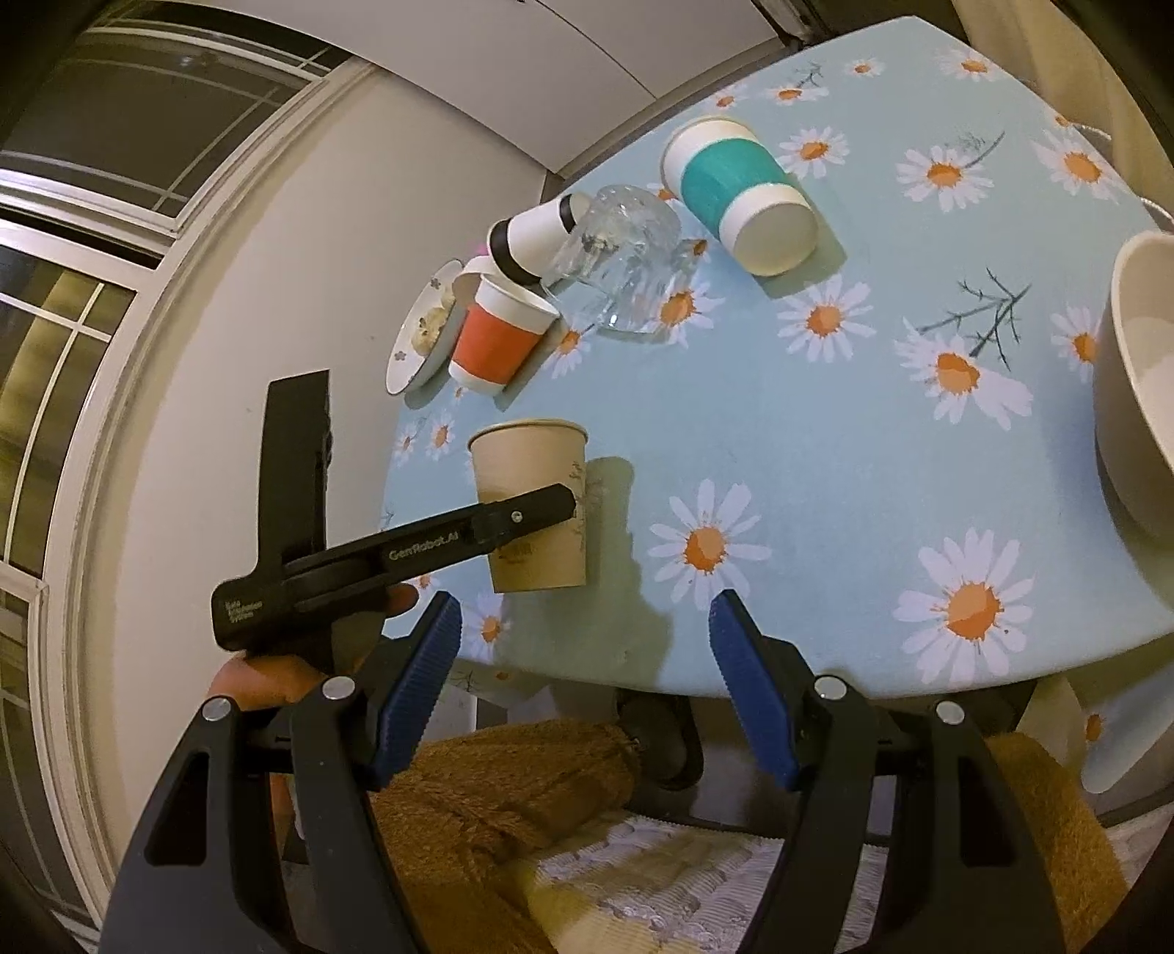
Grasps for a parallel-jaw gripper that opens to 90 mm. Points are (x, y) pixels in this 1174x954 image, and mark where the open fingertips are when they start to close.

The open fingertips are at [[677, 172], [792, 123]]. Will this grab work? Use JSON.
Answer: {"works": false, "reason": "slips"}

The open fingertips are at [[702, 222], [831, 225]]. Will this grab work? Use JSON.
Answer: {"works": false, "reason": "finger_hits_object"}

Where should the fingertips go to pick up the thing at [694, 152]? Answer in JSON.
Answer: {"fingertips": [[679, 226], [787, 147]]}

